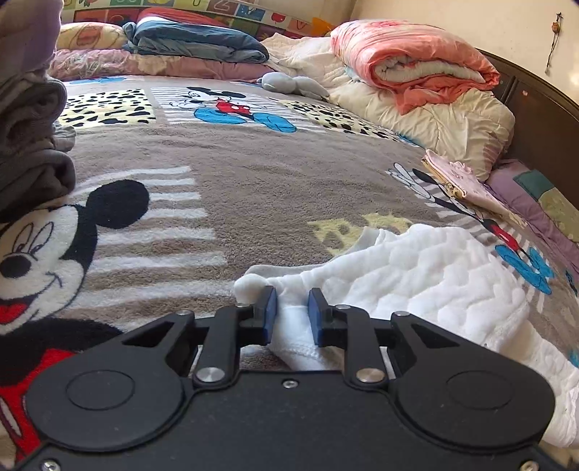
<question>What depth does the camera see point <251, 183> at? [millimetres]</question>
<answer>approximately 253 mm</answer>
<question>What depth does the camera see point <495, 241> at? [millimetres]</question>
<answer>approximately 339 mm</answer>
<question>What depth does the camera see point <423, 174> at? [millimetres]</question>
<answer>approximately 480 mm</answer>
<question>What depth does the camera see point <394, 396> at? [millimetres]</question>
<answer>approximately 53 mm</answer>
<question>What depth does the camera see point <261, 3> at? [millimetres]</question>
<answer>approximately 1111 mm</answer>
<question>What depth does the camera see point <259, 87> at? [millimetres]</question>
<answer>approximately 819 mm</answer>
